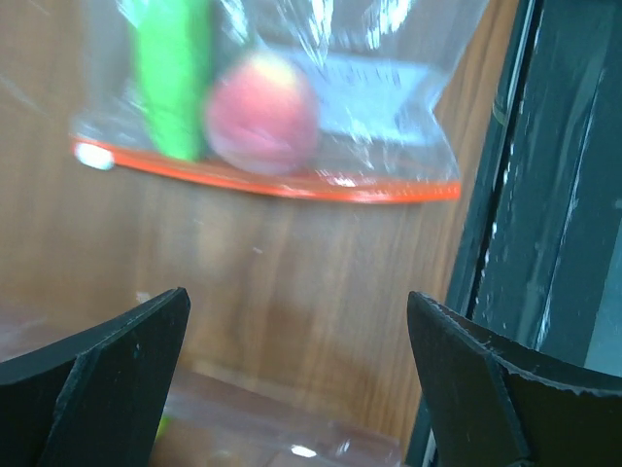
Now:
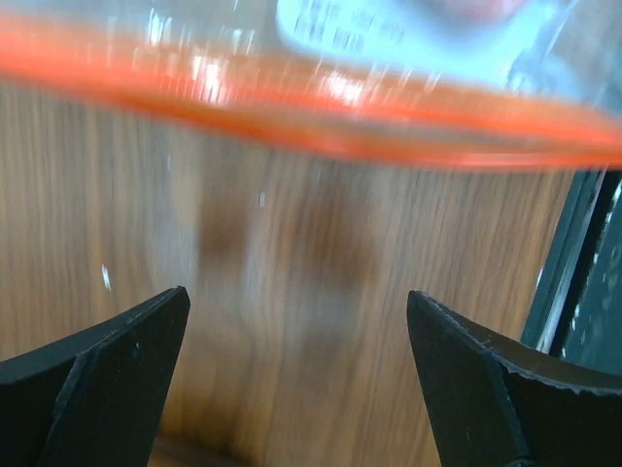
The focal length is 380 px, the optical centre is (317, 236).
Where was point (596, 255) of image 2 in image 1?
[477, 298]
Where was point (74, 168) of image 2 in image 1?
[135, 220]
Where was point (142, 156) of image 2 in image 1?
[182, 215]
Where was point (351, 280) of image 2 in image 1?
[314, 307]
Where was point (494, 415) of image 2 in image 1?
on the gripper
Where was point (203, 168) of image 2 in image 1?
[221, 226]
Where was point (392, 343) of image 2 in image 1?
[341, 356]
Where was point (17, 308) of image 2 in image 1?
[75, 316]
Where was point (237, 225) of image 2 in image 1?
[240, 265]
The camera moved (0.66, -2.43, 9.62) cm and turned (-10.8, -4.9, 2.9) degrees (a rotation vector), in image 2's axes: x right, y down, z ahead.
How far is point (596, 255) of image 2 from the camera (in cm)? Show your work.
Same point in image 1: (477, 298)
Lens distortion: small
Without the rotation = (477, 298) rotated by (10.8, 4.9, -2.9) degrees = (516, 218)
Parallax in x = 516 - 596 = -80 px
Pixels from centre = 516 - 317 = 199 px
Depth = (focal length * move right - pixels from centre * move ahead) / parallax = (380 * 0.66 - 199 * 9.62) / (-80) = (250.8 - 1914.38) / (-80) = -1663.58 / (-80) = 20.8 cm
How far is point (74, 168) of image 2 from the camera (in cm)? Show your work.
Same point in image 1: (135, 220)
Lens distortion: small
Without the rotation = (135, 220) rotated by (10.8, 4.9, -2.9) degrees = (167, 157)
Parallax in x = 167 - 74 = 93 px
Pixels from centre = 167 - 317 = -150 px
Depth = (focal length * move right - pixels from centre * move ahead) / parallax = (380 * 0.66 - (-150) * 9.62) / 93 = (250.8 - (-1443)) / 93 = 1693.8 / 93 = 18.2 cm
